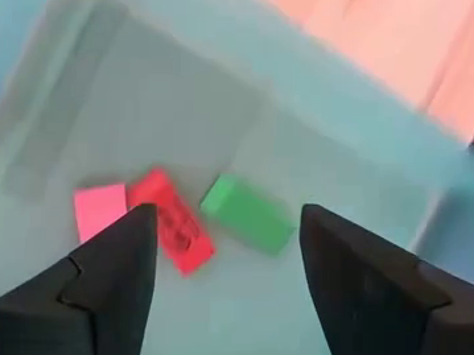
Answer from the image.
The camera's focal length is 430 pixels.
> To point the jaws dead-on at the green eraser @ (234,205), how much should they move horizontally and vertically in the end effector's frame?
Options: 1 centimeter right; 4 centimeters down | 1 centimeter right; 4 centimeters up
1 centimeter right; 4 centimeters down
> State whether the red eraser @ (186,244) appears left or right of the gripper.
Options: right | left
left
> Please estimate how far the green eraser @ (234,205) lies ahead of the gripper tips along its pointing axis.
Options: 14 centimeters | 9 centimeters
9 centimeters
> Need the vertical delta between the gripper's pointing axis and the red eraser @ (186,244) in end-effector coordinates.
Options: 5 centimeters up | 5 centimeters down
5 centimeters down
